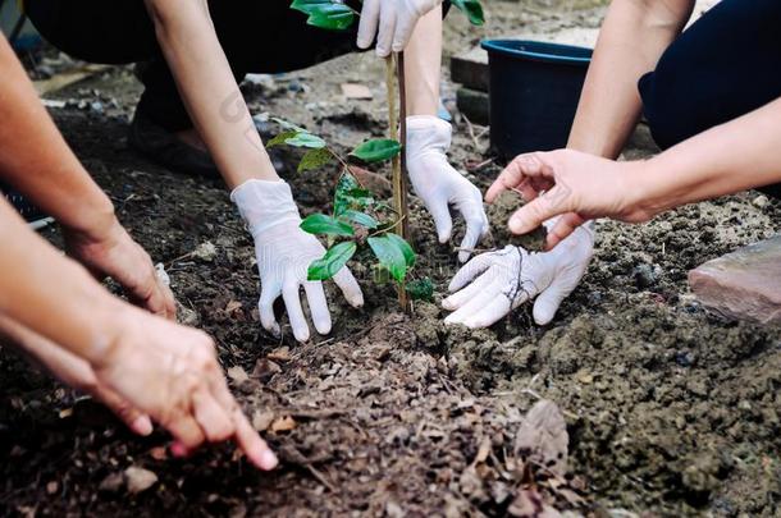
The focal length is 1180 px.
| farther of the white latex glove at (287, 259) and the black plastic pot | the black plastic pot |
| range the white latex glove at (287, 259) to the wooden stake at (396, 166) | 0.6ft |
